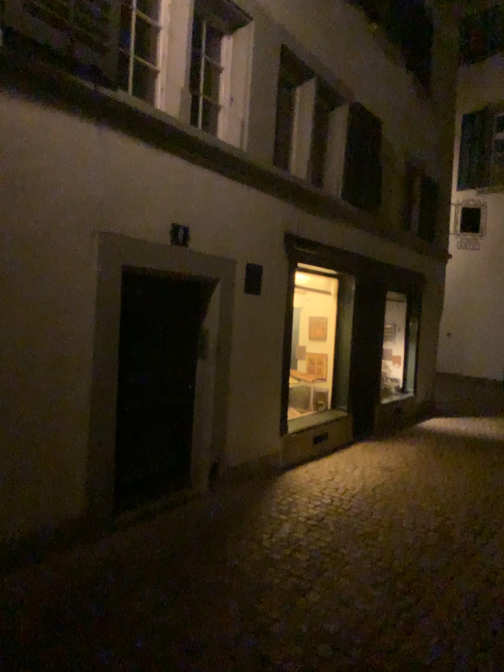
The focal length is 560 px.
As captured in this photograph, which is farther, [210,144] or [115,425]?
[210,144]

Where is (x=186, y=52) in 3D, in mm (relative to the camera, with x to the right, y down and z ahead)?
(-500, -2139, 4301)

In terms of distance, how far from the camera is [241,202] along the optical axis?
489cm

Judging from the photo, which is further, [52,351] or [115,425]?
[115,425]

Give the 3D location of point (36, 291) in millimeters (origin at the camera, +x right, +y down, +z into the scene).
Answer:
(-1258, -219, 3260)

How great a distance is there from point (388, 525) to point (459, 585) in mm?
953

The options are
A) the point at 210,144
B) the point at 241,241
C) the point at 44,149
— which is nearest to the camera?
the point at 44,149

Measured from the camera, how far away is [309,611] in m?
3.14

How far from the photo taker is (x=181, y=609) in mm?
3045

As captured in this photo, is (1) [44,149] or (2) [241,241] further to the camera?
(2) [241,241]

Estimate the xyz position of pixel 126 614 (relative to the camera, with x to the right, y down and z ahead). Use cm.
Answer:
(-66, 152, 295)

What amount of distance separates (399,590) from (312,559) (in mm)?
610

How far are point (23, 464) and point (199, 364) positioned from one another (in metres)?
1.90

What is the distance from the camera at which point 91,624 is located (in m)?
2.81

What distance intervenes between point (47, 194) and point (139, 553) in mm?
2348

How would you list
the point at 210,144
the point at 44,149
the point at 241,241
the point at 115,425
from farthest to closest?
the point at 241,241, the point at 210,144, the point at 115,425, the point at 44,149

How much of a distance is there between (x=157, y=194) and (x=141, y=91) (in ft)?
2.35

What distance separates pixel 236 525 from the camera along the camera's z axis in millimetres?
4262

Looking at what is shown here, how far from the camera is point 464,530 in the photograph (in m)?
4.56

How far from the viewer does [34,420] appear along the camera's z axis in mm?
3293

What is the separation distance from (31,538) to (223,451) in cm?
199

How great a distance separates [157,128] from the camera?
394 cm

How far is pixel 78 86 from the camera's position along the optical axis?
10.9 ft
